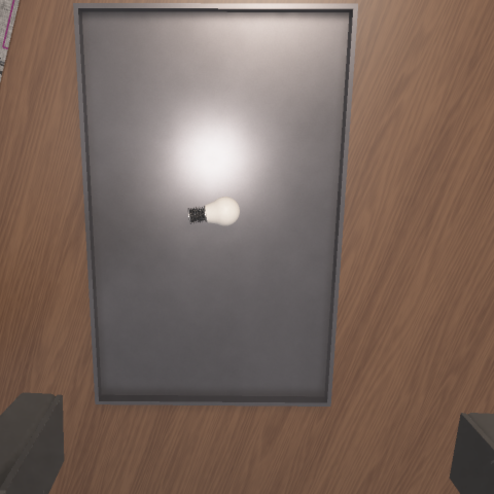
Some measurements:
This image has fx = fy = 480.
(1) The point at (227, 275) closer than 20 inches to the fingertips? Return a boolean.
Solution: true
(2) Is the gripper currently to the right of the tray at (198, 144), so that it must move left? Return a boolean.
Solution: true
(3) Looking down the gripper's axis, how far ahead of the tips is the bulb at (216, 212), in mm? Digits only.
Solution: 222
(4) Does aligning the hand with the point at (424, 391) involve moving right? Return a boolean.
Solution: true
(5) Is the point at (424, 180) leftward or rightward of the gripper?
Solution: right
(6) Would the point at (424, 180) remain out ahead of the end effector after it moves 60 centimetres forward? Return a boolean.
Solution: false
